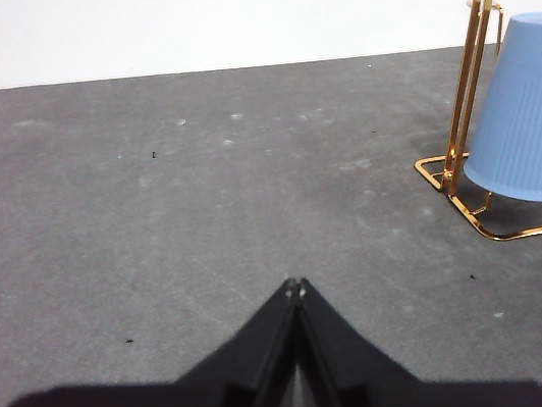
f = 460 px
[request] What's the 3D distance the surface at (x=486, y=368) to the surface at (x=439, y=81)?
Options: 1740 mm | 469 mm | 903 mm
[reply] 469 mm
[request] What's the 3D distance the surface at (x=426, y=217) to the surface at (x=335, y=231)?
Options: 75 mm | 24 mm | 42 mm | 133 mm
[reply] 75 mm
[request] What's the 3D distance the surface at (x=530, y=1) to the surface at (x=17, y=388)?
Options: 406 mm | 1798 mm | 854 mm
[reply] 854 mm
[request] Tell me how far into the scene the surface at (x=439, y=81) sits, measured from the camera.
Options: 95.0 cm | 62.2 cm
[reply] 62.2 cm
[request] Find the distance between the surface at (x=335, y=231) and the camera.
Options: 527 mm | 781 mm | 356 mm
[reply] 356 mm
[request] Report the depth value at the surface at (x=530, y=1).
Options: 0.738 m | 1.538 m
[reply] 0.738 m
